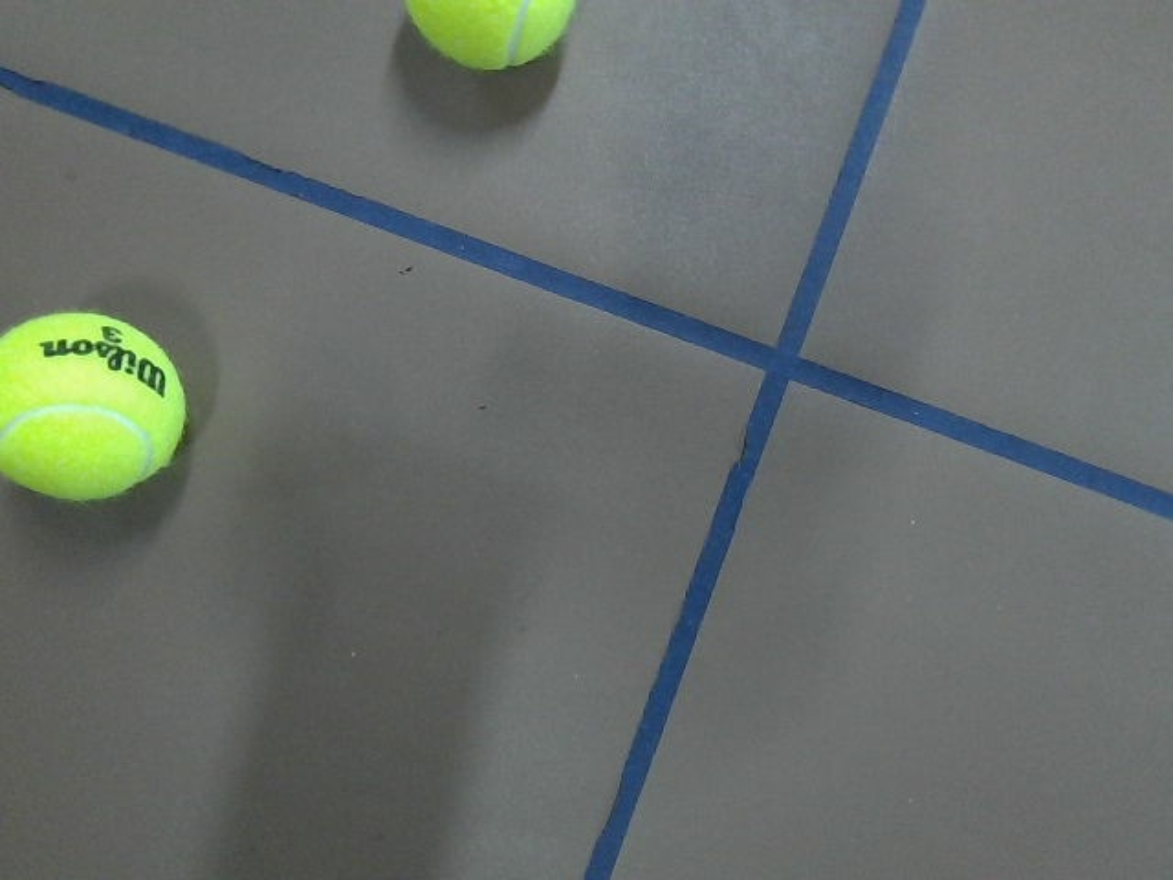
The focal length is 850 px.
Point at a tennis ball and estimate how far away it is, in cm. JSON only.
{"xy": [92, 395], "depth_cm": 29.0}
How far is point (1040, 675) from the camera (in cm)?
34.7
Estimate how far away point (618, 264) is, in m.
0.352
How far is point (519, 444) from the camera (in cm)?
34.8
